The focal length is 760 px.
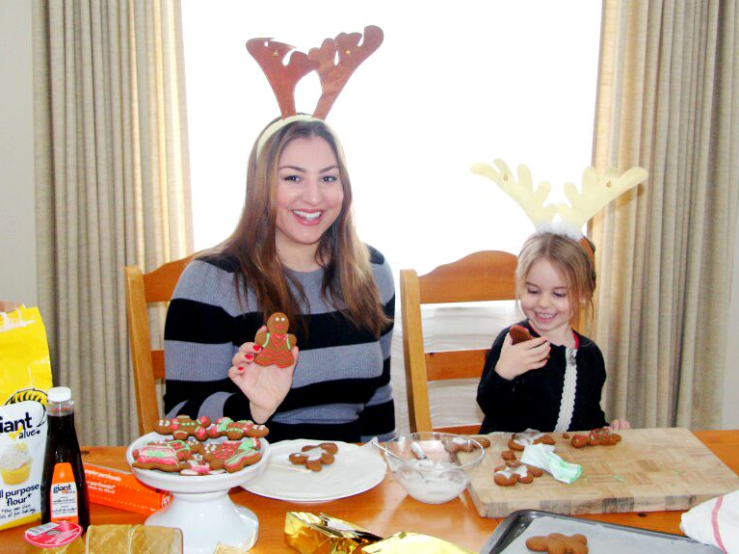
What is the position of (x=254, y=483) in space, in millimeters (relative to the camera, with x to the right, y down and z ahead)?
(-173, 311, 1138)

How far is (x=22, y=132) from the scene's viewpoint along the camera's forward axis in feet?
8.12

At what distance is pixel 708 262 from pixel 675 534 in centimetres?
196

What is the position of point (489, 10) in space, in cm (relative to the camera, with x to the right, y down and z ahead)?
(42, -92, 263)

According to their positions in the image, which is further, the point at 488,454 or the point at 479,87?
the point at 479,87

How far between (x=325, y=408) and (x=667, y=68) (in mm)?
1744

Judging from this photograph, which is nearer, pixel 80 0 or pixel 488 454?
pixel 488 454

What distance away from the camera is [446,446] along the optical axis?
4.09 feet

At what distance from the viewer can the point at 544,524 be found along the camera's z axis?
41.0 inches

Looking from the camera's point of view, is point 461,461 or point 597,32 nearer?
point 461,461

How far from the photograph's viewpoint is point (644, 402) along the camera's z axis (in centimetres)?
275

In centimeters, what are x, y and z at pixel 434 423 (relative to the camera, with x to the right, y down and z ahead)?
(24, 54, 278)

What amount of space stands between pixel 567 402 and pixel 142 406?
897 mm

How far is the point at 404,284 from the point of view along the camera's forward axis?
5.44 feet

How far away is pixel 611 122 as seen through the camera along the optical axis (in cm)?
262

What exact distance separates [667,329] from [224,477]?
2.18 m

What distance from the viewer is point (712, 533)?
965mm

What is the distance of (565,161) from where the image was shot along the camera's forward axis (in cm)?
273

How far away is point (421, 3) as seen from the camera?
2.60m

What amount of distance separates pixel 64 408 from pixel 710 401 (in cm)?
251

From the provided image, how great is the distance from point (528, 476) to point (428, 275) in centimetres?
65
